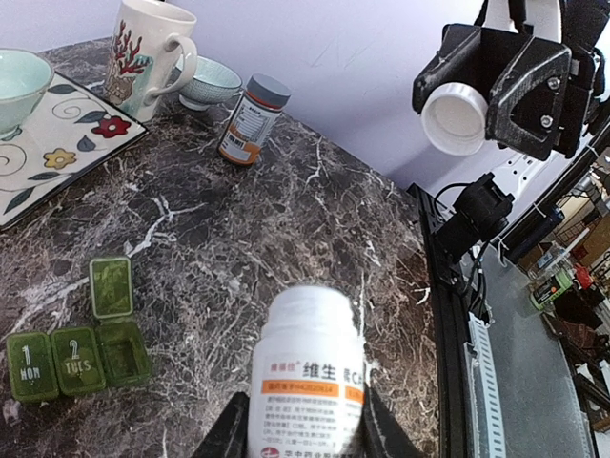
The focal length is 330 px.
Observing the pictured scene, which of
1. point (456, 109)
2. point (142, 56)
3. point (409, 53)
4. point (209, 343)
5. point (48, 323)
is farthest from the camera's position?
point (409, 53)

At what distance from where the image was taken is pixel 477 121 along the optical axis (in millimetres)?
110

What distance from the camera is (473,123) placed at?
111mm

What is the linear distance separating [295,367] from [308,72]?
65.2cm

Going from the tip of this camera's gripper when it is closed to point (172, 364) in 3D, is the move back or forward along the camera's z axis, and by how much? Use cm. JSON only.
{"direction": "forward", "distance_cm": 10.7}

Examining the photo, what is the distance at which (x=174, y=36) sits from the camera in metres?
0.28

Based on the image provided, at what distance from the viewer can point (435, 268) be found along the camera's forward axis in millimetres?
468

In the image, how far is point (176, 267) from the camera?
25.6cm

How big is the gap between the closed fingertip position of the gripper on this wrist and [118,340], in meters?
0.14

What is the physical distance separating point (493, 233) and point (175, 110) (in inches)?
19.89

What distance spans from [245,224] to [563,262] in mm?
833

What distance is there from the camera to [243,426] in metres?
0.07

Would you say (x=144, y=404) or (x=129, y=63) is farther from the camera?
(x=129, y=63)

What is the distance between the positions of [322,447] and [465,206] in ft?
1.58

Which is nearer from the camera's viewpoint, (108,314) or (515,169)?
(108,314)

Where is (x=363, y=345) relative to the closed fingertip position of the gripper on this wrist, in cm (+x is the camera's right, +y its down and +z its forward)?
(6.2, 5.7, 20.7)

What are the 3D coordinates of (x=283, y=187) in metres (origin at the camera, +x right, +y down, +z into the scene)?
(-0.017, -0.055, 0.418)

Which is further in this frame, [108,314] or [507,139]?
[108,314]

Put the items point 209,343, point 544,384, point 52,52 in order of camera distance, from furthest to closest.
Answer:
point 544,384 → point 52,52 → point 209,343

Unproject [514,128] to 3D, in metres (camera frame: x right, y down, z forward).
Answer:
(0.093, -0.044, 0.115)

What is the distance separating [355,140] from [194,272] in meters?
0.52

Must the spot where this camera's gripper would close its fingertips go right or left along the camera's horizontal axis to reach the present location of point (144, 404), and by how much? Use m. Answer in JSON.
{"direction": "left", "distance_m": 0.098}

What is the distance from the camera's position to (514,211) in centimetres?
68.0

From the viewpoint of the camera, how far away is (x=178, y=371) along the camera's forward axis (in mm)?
198

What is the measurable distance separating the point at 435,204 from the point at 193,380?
618mm

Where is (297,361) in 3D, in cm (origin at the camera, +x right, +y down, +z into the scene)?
(0.0, 3.2, 7.7)

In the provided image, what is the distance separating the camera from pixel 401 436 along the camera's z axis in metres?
0.06
